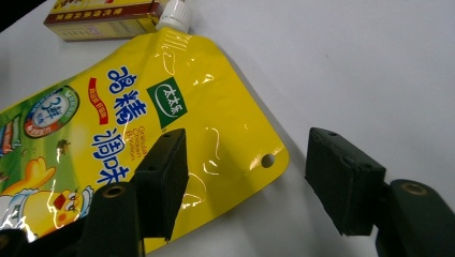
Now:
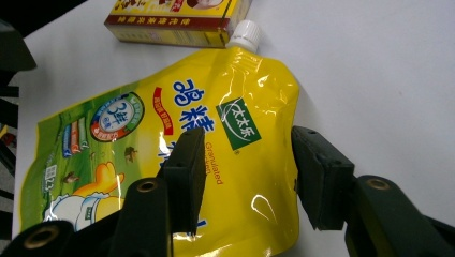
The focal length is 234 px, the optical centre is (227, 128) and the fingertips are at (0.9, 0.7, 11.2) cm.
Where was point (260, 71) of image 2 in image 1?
[189, 49]
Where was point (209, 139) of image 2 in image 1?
[143, 123]
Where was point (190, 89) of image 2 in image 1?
[124, 76]
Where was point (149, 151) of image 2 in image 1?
[83, 142]
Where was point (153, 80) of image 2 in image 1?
[88, 72]
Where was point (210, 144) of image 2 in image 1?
[143, 127]
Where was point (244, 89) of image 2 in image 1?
[174, 69]
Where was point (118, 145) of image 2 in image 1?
[50, 139]
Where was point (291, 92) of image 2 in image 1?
[221, 66]
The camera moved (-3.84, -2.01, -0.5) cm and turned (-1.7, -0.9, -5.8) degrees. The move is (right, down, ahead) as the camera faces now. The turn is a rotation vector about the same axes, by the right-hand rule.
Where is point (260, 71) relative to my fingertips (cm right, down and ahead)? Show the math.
Match in image 1: (189, 49)
Lens distortion: small
Without the rotation = (189, 49) rotated by (1.7, 0.9, 5.8) degrees = (201, 38)
Disparity in x = 201 − 260 = -59 px
Pixels from centre = 201 − 227 = -26 px
Depth = (focal length × move right − pixels from centre × move ahead) ÷ disparity = (234 × (-3.84) − (-26) × (-0.5)) ÷ (-59) = (-898.56 − 13) ÷ (-59) = -911.56 ÷ (-59) = 15.5 cm
Right of the camera = (x − centre x) × depth ÷ focal length = (260 − 227) × 15.5 ÷ 234 = 2.2 cm
Down from the camera = (y − centre y) × depth ÷ focal length = (71 − 128) × 15.5 ÷ 234 = -3.8 cm
Offset = (right, down, depth) − fingertips = (2.2, -3.8, 15.5) − (0.9, 0.7, 11.2) = (1.3, -4.5, 4.3) cm
Between the fingers? no
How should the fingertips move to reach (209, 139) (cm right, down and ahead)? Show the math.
Match in image 1: (143, 123)
Lens distortion: small
Without the rotation = (143, 123) rotated by (1.7, 0.9, 5.8) degrees = (148, 108)
Disparity in x = 148 − 209 = -61 px
Pixels from centre = 148 − 227 = -79 px
Depth = (focal length × move right − pixels from centre × move ahead) ÷ disparity = (234 × (-3.84) − (-79) × (-0.5)) ÷ (-61) = (-898.56 − 39.5) ÷ (-61) = -938.06 ÷ (-61) = 15.4 cm
Right of the camera = (x − centre x) × depth ÷ focal length = (209 − 227) × 15.4 ÷ 234 = -1.2 cm
Down from the camera = (y − centre y) × depth ÷ focal length = (139 − 128) × 15.4 ÷ 234 = 0.7 cm
Offset = (right, down, depth) − fingertips = (-1.2, 0.7, 15.4) − (0.9, 0.7, 11.2) = (-2.1, 0.0, 4.2) cm
Between the fingers? no
